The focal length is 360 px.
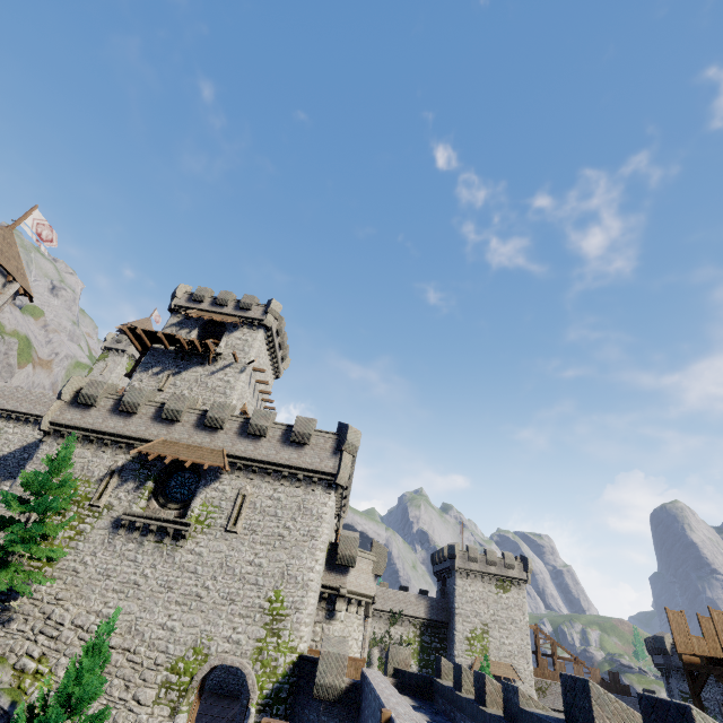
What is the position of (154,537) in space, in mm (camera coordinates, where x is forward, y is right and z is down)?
(21141, -12123, 10273)

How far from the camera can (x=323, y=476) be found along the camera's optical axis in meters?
23.6

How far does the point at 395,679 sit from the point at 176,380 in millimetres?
28124

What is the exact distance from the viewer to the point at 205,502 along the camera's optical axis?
883 inches

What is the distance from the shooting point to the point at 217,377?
33.7 metres

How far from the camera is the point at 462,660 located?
4431cm

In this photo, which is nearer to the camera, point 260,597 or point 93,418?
point 260,597

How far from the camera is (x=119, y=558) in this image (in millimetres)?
20406

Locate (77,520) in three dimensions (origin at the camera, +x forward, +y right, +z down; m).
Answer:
(21.36, -16.79, 9.38)

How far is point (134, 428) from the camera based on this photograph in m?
24.4

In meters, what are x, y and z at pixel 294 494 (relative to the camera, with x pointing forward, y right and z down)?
(23.08, -4.29, 8.47)

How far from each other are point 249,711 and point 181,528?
9455 millimetres

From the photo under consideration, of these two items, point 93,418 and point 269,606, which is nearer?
point 269,606

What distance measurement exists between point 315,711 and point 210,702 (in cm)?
1790

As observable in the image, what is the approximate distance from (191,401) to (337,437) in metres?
10.7

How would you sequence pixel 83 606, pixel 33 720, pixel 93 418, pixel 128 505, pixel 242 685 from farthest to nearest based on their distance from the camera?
1. pixel 242 685
2. pixel 93 418
3. pixel 128 505
4. pixel 83 606
5. pixel 33 720

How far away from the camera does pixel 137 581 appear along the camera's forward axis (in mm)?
19875

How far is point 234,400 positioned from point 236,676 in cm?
2384

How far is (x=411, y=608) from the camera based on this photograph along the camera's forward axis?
161 ft

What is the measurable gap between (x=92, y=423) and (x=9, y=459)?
20.8 m

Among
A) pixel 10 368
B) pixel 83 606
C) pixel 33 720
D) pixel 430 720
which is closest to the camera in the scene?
pixel 33 720

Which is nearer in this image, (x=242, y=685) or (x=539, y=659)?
(x=242, y=685)

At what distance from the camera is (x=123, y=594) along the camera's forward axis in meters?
19.5
